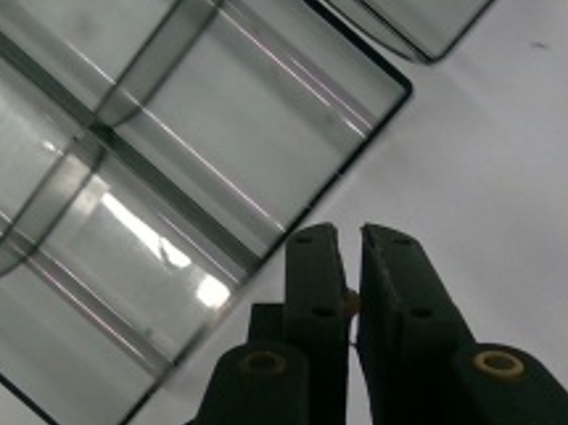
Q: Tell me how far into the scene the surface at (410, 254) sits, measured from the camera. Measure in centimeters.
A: 8.8
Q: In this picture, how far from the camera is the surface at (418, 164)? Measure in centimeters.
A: 16.9
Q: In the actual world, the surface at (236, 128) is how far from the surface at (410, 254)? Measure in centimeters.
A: 9.8
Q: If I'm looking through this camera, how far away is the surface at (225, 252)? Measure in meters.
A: 0.178
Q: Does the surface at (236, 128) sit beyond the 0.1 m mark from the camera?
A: yes
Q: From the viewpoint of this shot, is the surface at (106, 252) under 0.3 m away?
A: yes
